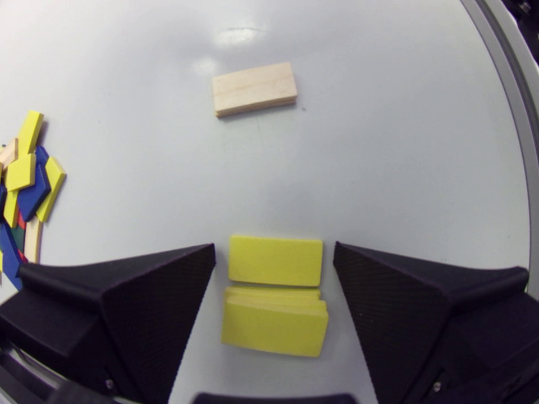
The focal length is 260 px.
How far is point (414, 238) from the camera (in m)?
0.11
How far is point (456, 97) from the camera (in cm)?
11.7
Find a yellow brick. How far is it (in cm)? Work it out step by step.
Pixel: (276, 261)
Endpoints: (228, 258), (321, 264)
Span in the image = √((321 − 228)² + (264 − 258)²) = 93 px
Actual span ≈ 4.4 cm
Depth = focal length × actual span / span in the image = 260 × 4.4 / 93 = 12.3 cm
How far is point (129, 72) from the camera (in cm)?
13.0
